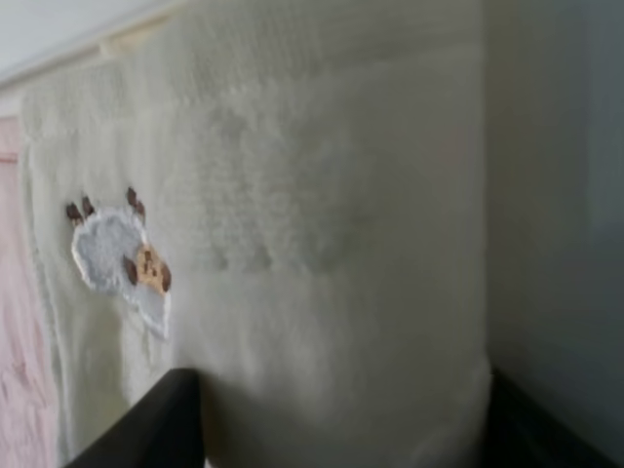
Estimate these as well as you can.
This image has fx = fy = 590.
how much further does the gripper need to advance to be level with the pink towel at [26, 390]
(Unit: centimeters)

15.1

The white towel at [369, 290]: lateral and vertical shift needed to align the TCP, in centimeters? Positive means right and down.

(0.4, -3.3)

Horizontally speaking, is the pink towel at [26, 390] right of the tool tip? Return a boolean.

False

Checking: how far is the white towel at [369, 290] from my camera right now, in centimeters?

8.8

